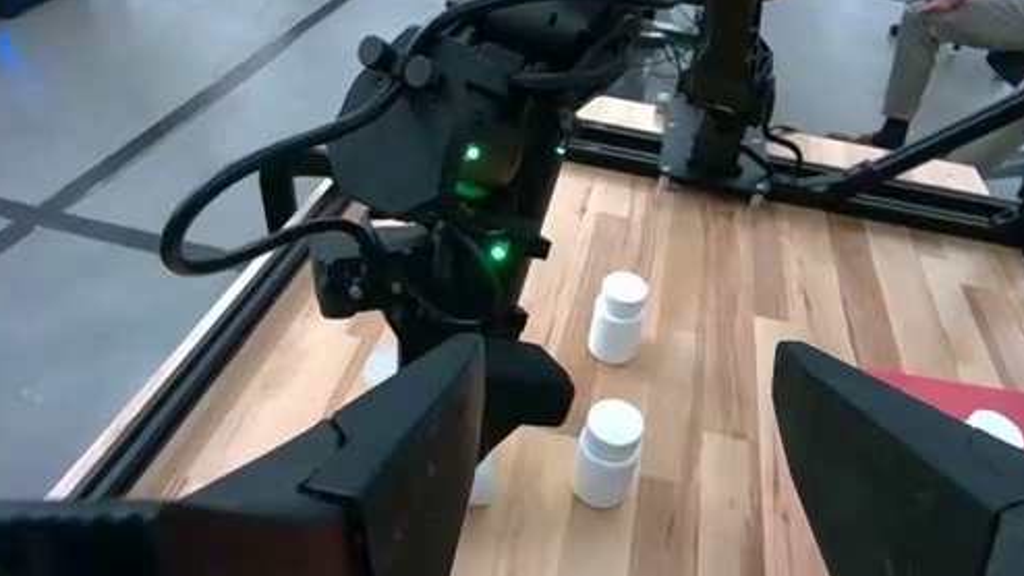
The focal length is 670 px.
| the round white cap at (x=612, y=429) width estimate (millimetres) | 36 |
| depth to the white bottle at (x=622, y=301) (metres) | 0.51 |
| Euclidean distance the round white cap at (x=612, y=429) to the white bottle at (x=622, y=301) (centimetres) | 12 |
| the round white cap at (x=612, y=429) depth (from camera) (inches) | 16 |
